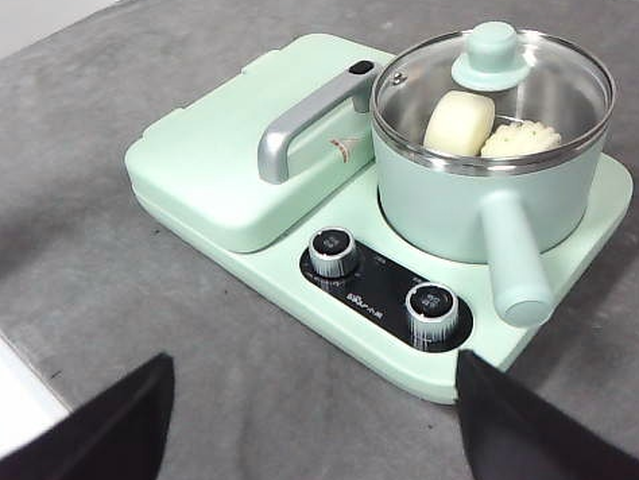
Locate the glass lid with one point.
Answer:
(502, 76)

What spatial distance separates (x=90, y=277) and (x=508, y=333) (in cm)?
35.7

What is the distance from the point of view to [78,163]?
0.662 meters

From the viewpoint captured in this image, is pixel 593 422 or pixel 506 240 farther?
pixel 593 422

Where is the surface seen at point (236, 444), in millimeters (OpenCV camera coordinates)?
(-56, 137, 412)

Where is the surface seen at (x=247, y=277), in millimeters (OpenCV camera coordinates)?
(-55, 28, 460)

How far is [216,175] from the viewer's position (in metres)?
0.473

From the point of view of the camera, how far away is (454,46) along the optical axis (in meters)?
0.451

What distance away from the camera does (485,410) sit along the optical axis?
4.05 inches

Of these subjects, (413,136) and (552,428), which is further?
(413,136)

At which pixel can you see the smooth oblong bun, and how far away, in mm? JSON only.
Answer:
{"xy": [459, 122], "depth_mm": 428}

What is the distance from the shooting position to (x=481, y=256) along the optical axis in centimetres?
41.3

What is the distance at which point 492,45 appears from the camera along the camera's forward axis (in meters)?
0.372

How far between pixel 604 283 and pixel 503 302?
0.597 ft

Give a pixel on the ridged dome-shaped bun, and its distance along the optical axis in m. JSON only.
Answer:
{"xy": [522, 139], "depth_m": 0.408}

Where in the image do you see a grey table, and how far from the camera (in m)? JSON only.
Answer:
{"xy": [140, 80], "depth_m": 0.773}

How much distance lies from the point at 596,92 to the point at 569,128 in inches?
1.12

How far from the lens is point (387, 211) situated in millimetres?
452

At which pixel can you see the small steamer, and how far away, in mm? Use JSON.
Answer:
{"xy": [481, 182], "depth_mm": 369}

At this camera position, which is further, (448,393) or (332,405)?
(332,405)

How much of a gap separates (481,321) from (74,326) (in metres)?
0.324

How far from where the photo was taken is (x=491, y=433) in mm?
102
